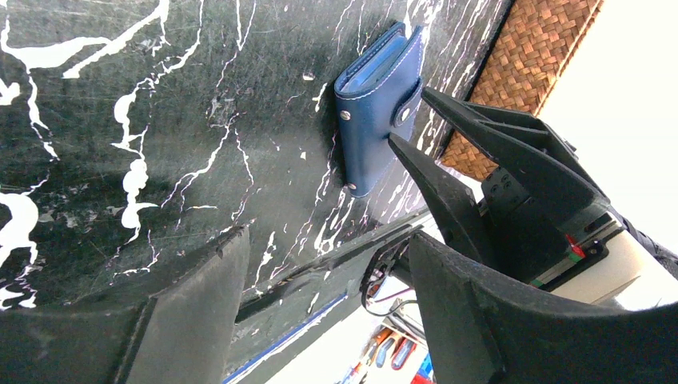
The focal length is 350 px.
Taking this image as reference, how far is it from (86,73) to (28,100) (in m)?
0.015

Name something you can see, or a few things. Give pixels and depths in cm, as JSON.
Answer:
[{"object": "holder", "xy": [376, 105], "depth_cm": 20.0}]

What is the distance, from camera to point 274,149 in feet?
0.581

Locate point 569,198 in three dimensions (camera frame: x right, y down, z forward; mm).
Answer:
(112, 1, 161)

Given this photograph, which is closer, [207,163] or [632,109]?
[207,163]

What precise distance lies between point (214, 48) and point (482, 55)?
1.225 feet

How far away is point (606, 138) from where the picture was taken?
613 mm

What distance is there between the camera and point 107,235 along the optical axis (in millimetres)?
123

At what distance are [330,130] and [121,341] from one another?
0.168 m

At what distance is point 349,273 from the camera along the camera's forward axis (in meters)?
0.414

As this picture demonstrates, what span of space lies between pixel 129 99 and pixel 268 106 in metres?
0.063

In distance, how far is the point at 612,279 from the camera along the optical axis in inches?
6.27

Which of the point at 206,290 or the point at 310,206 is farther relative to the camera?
the point at 310,206

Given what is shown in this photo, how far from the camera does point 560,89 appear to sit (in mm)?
637

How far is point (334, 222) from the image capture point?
11.41 inches

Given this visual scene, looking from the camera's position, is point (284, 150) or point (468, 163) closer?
point (284, 150)

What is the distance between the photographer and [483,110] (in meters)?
0.224

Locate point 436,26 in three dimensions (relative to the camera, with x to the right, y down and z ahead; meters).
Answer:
(0.080, -0.129, 0.263)
